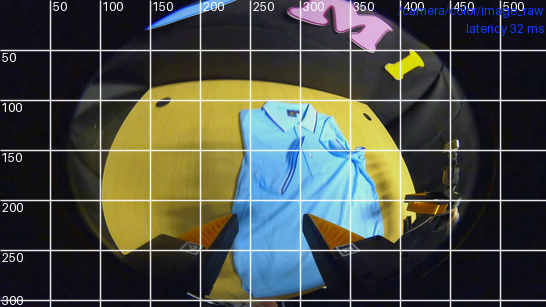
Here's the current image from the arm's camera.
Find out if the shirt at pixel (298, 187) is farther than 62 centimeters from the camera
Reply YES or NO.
NO
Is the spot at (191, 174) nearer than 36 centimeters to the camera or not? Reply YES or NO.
YES
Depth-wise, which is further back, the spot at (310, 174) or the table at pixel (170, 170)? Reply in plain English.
That's the spot at (310, 174).
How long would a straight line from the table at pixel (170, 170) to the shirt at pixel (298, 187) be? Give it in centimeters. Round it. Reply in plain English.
roughly 25 centimeters
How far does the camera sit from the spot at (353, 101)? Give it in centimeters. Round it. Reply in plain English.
That's 63 centimeters.
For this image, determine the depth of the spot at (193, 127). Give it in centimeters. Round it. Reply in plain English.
Its depth is about 28 centimeters.
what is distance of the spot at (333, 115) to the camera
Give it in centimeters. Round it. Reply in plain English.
It's roughly 46 centimeters from the lens.
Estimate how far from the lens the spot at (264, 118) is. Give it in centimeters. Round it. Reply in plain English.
Looks like 34 centimeters.
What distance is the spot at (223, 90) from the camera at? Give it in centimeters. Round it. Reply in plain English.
It's 38 centimeters away.
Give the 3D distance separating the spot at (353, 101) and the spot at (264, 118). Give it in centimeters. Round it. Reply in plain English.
About 60 centimeters, straight-line.
